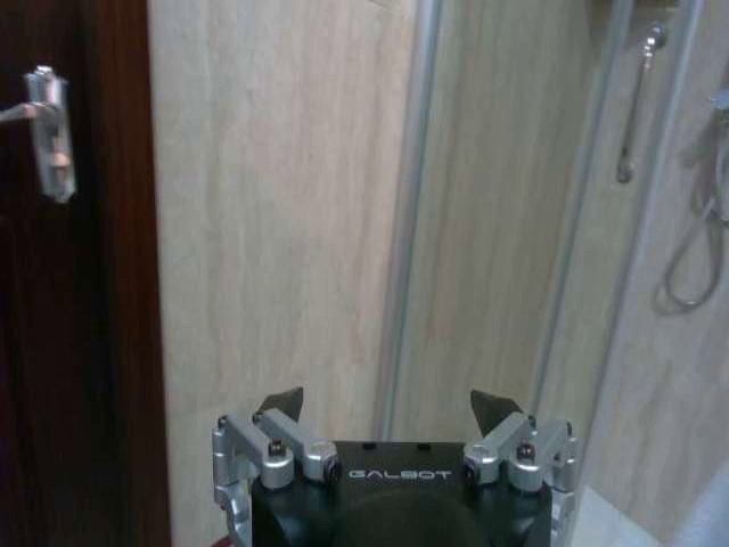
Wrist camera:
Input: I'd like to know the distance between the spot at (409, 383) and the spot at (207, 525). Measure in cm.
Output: 53.9 cm
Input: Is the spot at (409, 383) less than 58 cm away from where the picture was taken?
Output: No
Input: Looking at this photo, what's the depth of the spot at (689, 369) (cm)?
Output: 117.3 cm
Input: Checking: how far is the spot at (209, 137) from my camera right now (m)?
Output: 0.669 m
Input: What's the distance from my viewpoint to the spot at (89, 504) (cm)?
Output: 73.8 cm
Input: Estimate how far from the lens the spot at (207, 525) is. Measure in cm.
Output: 84.9 cm
